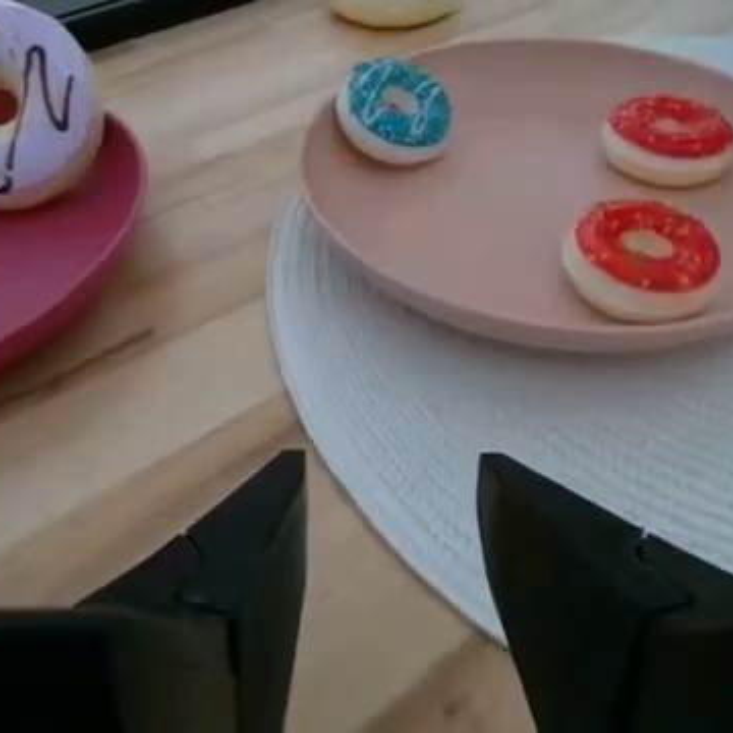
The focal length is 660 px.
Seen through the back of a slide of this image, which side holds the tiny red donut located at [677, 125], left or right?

left

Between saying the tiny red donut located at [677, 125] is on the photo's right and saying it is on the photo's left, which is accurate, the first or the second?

the first

